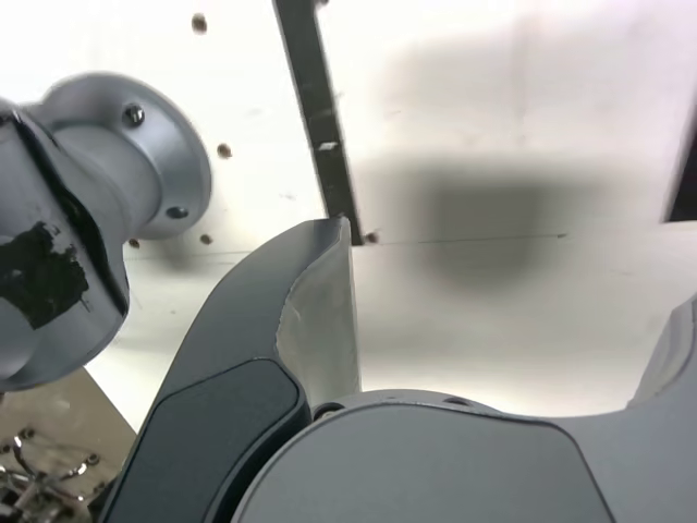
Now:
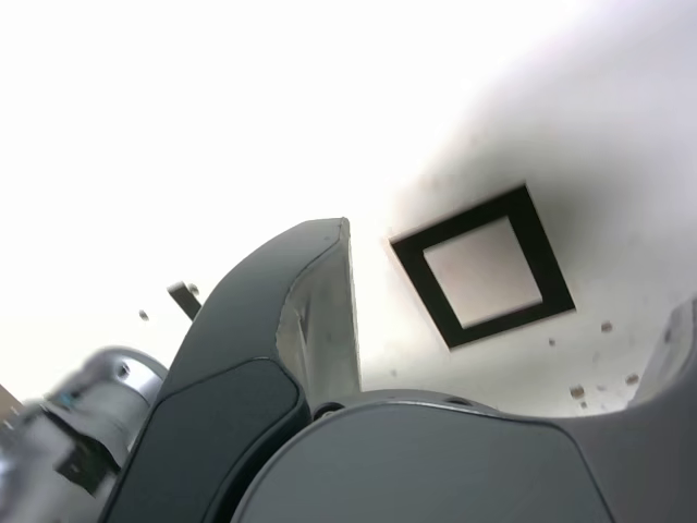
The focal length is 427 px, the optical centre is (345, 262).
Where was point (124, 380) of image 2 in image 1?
[130, 134]
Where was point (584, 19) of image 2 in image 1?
out of view
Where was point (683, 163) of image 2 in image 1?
out of view
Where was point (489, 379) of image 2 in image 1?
[679, 277]
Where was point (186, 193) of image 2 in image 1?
out of view
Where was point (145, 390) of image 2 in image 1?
[160, 162]
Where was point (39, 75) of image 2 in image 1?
out of view
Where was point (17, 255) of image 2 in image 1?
out of view
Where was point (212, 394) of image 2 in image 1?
on the gripper
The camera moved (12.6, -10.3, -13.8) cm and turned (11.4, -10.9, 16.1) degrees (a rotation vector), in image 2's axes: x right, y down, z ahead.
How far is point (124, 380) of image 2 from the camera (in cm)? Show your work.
Same point in image 1: (130, 134)
Lens distortion: small
With the camera's turn undone = (130, 134) rotated by (-11.4, 10.9, -16.1) degrees = (215, 275)
Shift in y = 275 - 380 = -105 px
Pixels from centre = 275 - 262 = 13 px
Depth = (focal length · move down - pixels from centre · move ahead) / shift = (427 · (-10.3) - 13 · (-13.8)) / (-105) = (-4398.1 - (-179.4)) / (-105) = -4218.7 / (-105) = 40.2 cm
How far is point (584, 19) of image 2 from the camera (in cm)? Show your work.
Same point in image 1: out of view, so can't triangulate
Depth by eye ≈ 22.3 cm
